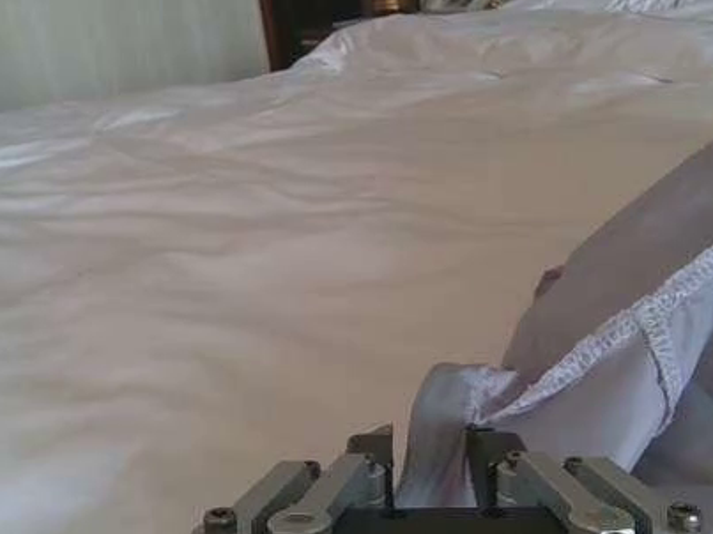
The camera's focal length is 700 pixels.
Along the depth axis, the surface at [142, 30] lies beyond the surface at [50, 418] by 298.2 cm.
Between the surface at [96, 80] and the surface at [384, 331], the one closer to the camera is the surface at [384, 331].
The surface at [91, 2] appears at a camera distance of 316.3 cm.
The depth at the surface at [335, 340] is 38.8 cm.
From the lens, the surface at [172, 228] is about 58.3 cm away.
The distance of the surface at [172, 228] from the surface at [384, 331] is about 26.3 cm.
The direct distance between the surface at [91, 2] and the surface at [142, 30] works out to 24.8 cm.
